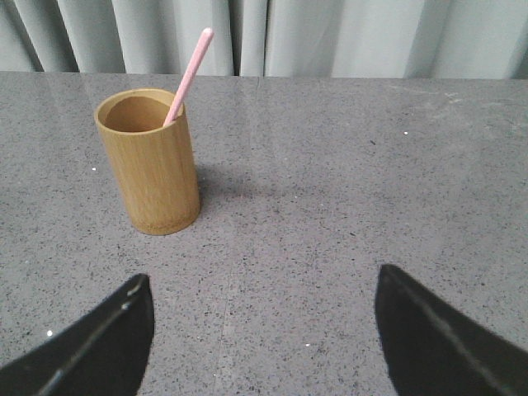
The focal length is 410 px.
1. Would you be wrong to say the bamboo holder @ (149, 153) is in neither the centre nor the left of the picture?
yes
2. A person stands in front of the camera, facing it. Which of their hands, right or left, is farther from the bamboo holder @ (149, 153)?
left
